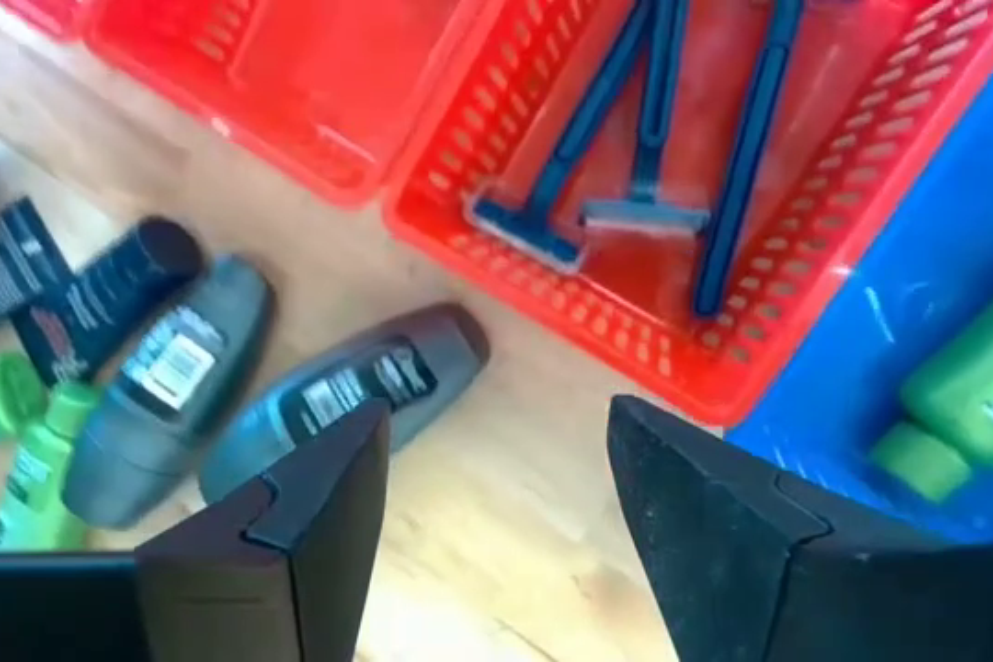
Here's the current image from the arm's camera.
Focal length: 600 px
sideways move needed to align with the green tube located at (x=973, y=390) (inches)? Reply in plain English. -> Just about 5.3 inches to the right.
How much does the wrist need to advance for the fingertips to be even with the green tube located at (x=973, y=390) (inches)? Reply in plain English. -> I'd say 2.2 inches.
